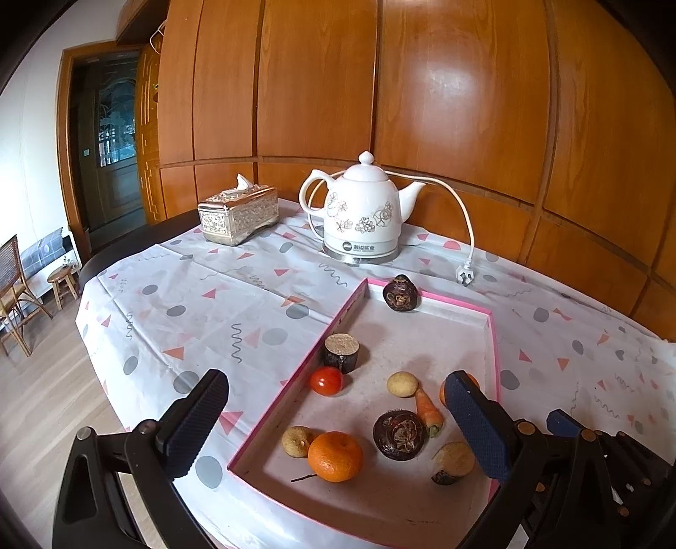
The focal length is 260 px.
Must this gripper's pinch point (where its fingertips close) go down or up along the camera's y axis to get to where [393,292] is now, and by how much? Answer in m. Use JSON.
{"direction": "up", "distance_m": 0.038}

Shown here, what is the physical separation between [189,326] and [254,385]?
0.139 meters

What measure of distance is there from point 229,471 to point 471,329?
1.048 ft

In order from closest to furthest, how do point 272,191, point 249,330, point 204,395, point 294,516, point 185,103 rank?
point 204,395 < point 294,516 < point 249,330 < point 272,191 < point 185,103

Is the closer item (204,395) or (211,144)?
(204,395)

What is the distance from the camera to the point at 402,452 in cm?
16.7

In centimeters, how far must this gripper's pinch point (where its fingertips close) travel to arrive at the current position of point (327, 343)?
12.2

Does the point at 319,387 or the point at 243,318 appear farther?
the point at 243,318

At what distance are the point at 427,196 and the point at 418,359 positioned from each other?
0.384 meters

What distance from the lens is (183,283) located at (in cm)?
39.2

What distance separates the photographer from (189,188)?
91.7cm

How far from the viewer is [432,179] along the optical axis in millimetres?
458

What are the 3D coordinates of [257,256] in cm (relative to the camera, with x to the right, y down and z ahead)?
(-15.0, -7.4, 48.1)

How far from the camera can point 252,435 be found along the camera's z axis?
169 mm

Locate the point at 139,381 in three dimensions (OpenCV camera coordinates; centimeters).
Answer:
(-22.2, 9.9, 22.0)

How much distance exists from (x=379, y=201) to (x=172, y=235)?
54.1 cm

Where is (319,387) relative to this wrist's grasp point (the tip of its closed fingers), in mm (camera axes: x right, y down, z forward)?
(-14, 47, 91)

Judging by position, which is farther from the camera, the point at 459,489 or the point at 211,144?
the point at 211,144

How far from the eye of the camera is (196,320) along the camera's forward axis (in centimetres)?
31.5

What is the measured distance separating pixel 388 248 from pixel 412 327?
0.640 ft

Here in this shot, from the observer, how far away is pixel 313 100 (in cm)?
51.3

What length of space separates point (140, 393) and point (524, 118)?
2.432 ft

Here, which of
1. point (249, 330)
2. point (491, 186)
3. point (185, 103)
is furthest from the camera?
point (185, 103)

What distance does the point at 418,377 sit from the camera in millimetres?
251

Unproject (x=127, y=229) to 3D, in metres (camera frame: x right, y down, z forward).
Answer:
(-3.110, -0.976, 2.877)

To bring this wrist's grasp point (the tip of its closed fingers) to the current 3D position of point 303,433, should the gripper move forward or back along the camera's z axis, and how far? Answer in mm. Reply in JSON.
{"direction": "forward", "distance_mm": 44}

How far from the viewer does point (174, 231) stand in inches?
24.12
